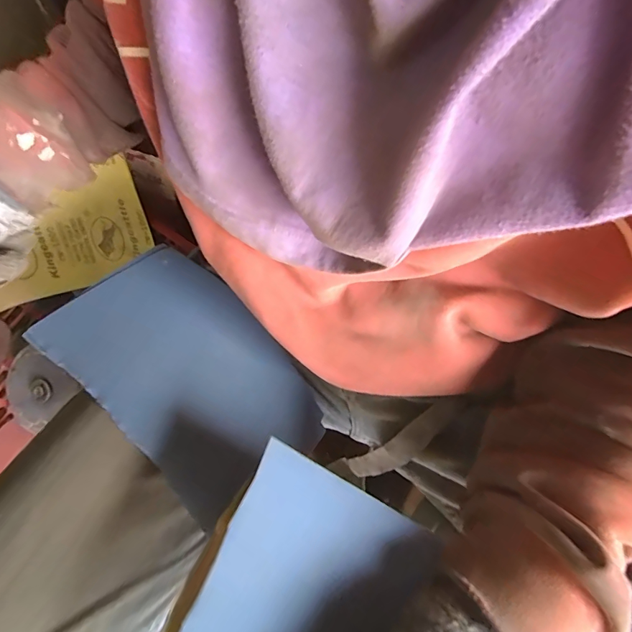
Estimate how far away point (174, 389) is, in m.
0.31
